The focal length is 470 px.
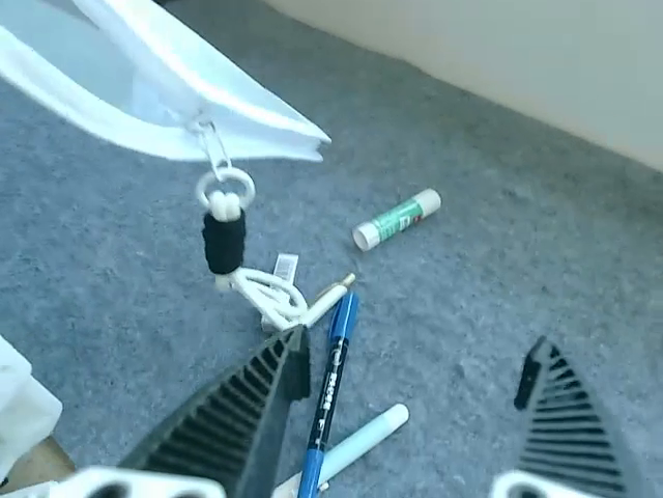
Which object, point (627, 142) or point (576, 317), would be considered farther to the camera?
point (627, 142)

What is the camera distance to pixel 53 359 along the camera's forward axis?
32.5 cm

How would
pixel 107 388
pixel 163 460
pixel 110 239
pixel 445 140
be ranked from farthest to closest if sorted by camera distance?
pixel 445 140 → pixel 110 239 → pixel 107 388 → pixel 163 460

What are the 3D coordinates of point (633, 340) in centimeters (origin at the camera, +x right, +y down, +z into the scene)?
(21.8, 6.9, 35.4)

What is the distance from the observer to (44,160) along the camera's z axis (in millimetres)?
455

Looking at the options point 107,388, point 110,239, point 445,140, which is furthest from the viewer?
point 445,140

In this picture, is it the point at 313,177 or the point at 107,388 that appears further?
the point at 313,177

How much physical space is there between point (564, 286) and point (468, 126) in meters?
0.219

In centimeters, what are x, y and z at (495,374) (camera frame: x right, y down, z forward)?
(10.7, 8.9, 33.3)

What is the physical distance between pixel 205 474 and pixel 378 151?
427 millimetres

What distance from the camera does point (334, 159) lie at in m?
0.467

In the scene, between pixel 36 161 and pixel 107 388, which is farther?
pixel 36 161

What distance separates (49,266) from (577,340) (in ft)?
1.368

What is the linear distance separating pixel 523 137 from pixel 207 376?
406 millimetres

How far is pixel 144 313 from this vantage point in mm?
352

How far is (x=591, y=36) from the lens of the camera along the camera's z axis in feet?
1.519

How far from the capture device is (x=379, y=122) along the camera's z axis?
511mm

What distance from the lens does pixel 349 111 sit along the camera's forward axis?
0.520 m

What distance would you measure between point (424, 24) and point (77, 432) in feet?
1.734

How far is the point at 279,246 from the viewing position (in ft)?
1.279

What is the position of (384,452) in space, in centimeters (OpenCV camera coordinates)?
(2.5, 13.1, 30.1)

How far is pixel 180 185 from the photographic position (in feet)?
1.445

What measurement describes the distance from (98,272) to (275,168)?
0.586 ft
